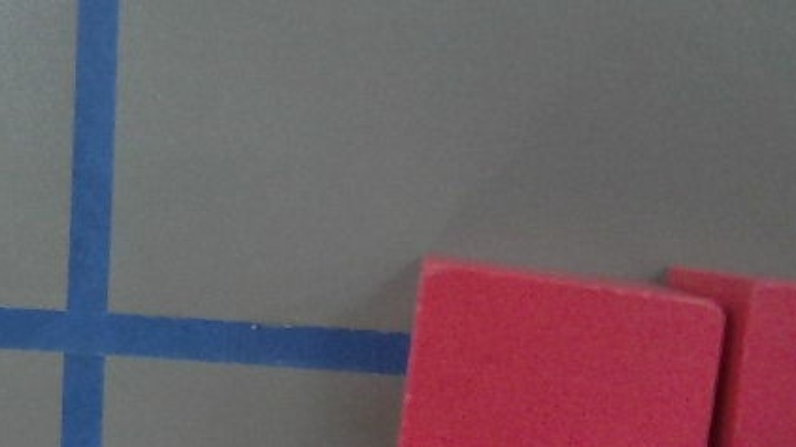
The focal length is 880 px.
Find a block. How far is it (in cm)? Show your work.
Location: (559, 406)
Endpoints: (405, 401), (706, 442)
Span in pixels = √((706 - 405)² + (442 - 401)²) = 304 px
Physical span ≈ 5.0 cm
Distance = focal length × physical span / span in pixels = 880 × 5.0 / 304 = 14.5 cm
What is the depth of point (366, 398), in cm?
20.1
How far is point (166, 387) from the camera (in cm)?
20.6
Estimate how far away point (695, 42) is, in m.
0.19
